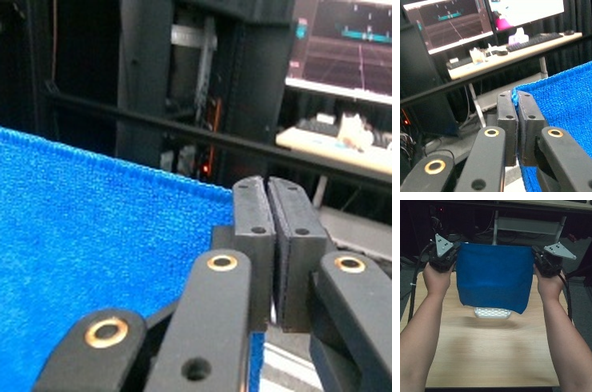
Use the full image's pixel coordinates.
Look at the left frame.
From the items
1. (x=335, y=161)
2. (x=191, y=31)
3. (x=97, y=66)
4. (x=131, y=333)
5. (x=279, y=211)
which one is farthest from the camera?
(x=191, y=31)

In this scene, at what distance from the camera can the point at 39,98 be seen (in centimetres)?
135.7

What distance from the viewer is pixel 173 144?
5.987 ft

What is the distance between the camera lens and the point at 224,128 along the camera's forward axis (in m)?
1.963

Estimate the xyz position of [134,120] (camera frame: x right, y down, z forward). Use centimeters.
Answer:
(-19.3, -24.5, 117.5)

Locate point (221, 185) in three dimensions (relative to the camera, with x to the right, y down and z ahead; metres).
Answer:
(0.152, -0.061, 2.048)

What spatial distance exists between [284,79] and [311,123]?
19.4 cm

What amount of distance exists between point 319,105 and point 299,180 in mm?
407

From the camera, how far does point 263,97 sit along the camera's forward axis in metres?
1.488

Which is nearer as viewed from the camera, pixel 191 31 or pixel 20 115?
pixel 20 115

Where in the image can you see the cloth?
(14, 245)

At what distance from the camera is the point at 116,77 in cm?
147.0

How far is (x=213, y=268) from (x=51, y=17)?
4.738ft

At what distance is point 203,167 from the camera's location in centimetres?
206.1

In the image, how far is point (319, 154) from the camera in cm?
104.1

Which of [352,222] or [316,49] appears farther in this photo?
[352,222]

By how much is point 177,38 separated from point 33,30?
69.4 cm

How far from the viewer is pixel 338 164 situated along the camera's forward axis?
923 mm
